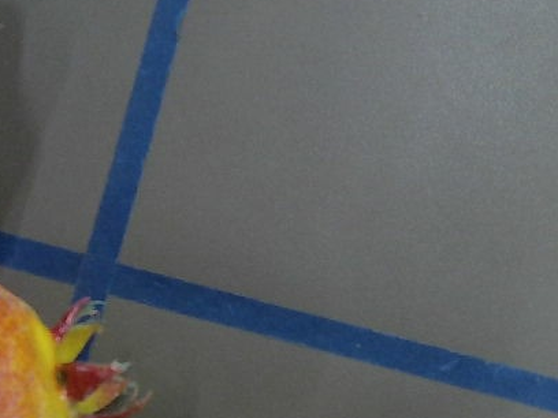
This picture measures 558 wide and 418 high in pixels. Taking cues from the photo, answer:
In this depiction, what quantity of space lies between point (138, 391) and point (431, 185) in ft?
0.354

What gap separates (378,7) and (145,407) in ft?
0.472

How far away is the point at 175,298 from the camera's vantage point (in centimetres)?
18.4

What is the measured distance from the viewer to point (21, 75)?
195 mm

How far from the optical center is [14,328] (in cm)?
13.2

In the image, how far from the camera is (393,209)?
195mm

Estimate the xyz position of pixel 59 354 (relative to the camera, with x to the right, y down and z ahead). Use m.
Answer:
(-0.055, 0.036, 0.153)

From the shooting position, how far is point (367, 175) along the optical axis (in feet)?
0.645

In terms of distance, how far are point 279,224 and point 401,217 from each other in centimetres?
3.7

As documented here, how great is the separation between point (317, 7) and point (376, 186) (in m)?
0.061

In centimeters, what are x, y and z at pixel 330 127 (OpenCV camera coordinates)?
(1.6, -2.5, 19.9)

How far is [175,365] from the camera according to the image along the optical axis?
180mm

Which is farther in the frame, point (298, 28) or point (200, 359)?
point (298, 28)

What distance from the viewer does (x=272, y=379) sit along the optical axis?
0.597 ft

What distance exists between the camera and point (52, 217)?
187 millimetres

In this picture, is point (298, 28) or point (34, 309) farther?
point (298, 28)

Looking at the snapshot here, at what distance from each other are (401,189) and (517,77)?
0.053m

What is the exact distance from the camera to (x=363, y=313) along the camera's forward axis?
0.615 feet

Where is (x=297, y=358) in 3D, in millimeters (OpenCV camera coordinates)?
(5, 44, 184)

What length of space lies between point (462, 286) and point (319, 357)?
49 millimetres
